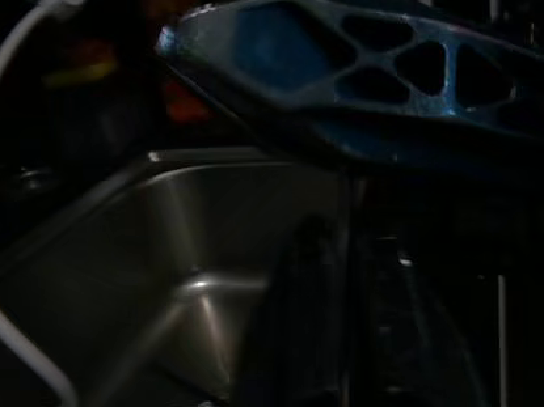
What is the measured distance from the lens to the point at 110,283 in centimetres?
61.6

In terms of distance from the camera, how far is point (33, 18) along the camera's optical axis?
465 millimetres

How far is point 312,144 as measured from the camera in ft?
0.27

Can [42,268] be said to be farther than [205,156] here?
No

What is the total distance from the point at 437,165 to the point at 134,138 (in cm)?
69.0

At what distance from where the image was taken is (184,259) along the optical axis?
27.26 inches

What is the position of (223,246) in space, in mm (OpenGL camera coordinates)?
(-62, -55, -700)

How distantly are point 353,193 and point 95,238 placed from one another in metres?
0.55

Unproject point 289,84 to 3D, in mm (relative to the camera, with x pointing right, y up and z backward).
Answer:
(3, 18, -79)

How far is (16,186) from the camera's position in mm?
601

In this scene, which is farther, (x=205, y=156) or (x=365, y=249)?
(x=205, y=156)

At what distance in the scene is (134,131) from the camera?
0.73 m

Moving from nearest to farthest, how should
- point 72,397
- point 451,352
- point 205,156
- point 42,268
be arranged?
1. point 451,352
2. point 72,397
3. point 42,268
4. point 205,156

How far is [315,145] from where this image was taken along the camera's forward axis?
8.2 cm

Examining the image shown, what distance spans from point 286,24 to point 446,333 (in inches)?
2.00

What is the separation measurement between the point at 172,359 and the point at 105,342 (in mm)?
76

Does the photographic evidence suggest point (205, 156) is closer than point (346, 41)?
No

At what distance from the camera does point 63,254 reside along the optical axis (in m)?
0.56

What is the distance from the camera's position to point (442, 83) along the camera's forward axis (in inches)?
3.27

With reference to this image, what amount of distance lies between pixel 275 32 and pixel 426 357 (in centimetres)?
5.1

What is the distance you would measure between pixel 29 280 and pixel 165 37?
1.646ft

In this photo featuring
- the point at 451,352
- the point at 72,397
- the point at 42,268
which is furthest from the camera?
the point at 42,268

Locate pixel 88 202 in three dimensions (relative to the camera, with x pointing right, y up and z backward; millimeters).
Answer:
(-209, 3, -615)
